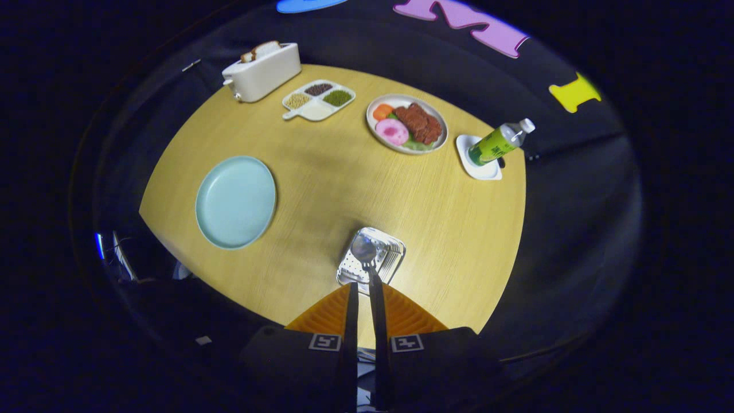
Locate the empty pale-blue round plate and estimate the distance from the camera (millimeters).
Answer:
(235, 201), 326 millimeters

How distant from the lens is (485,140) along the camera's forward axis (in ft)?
1.052

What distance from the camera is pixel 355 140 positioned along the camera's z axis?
1.279 ft

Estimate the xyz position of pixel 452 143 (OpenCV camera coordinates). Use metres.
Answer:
(0.206, -0.209, 0.420)

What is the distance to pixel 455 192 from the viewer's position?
15.52 inches

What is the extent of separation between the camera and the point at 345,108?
0.407 metres

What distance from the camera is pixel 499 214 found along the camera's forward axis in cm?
40.3

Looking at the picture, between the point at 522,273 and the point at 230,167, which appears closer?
the point at 230,167

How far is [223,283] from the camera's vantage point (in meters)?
0.297

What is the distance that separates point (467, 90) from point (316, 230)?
640mm

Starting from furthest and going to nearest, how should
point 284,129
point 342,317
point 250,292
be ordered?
point 284,129 > point 250,292 > point 342,317

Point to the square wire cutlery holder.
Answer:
(371,264)

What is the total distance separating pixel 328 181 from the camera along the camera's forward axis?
1.198ft

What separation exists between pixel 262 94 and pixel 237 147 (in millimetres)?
205

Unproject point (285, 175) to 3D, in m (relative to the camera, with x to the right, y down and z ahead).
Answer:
(-0.180, -0.093, 0.357)

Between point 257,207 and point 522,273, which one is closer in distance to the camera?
point 257,207

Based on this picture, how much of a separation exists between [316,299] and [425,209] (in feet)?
1.001

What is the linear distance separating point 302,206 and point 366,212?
127 millimetres

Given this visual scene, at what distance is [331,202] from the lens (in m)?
0.359
